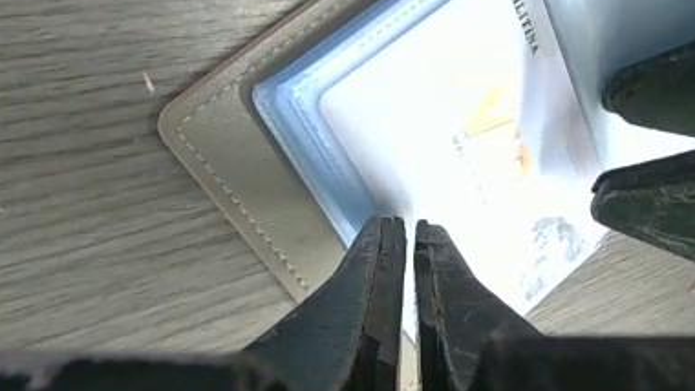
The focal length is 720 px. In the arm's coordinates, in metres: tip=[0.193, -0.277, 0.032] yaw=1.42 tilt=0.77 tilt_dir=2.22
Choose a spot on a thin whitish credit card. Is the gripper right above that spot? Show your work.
Thin whitish credit card: at (459, 123)
Spot straight below the gripper: (358, 205)
Gap right in the image ≈ 0.017 m
Gap up in the image ≈ 0.020 m
Image right, in the arm's axes = (cos(yaw), sin(yaw)) = (cos(1.42), sin(1.42)) = (0.150, 0.989)
Image up, in the arm's axes = (-sin(yaw), cos(yaw)) = (-0.989, 0.150)
Move = gap right × image right + gap up × image up = 0.017 × (0.150, 0.989) + 0.020 × (-0.989, 0.150) = (-0.017, 0.020) m
New position = tip + move = (0.193, -0.277) + (-0.017, 0.020) = (0.176, -0.257) m
Distance to move = √((-0.017)² + 0.020²) = 0.026 m
Lined up (within 0.02 m)? 0.026 ≥ 0.02, so no
